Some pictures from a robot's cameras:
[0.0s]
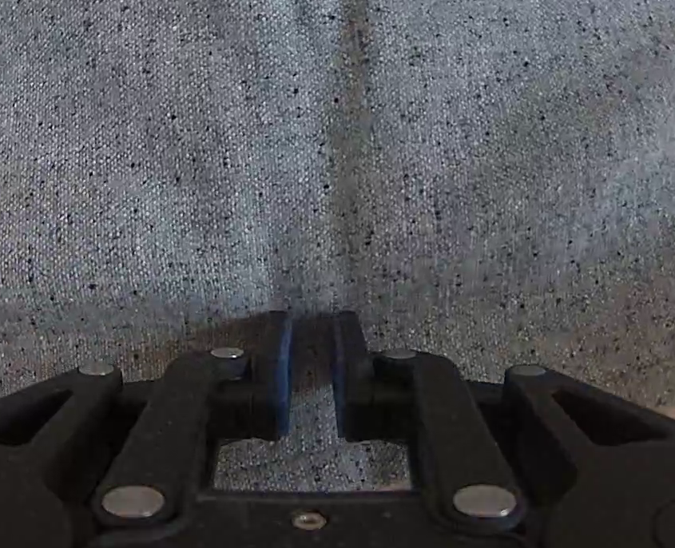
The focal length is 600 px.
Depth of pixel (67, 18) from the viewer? about 6.2 inches
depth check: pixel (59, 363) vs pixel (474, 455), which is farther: pixel (59, 363)
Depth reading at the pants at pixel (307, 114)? about 6.2 inches
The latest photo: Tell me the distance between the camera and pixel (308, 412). about 5.8 inches
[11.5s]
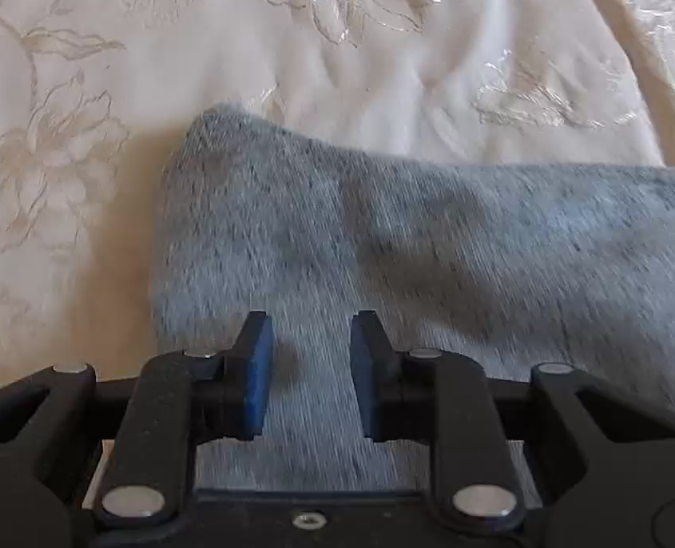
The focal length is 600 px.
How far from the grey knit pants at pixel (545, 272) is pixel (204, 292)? about 4.3 inches
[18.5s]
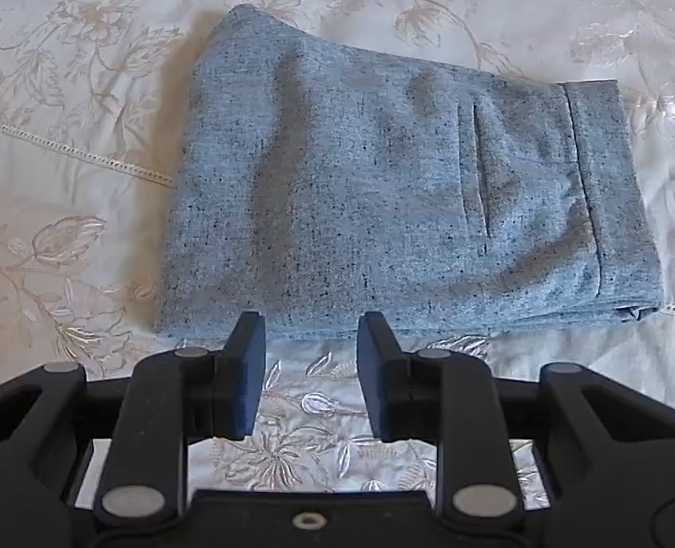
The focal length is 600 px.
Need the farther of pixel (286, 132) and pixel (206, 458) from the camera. pixel (286, 132)
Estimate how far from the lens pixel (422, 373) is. about 4.2 inches
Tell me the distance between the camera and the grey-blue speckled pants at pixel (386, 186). about 14.0 inches
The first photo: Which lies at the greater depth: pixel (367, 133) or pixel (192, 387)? pixel (367, 133)
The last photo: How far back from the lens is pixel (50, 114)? about 17.5 inches
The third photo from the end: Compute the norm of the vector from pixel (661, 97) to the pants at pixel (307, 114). about 4.5 inches
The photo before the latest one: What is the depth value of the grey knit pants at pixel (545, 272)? about 7.3 inches
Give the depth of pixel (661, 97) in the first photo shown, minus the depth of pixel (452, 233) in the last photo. -6.8 inches
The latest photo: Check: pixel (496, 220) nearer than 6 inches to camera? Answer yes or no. no
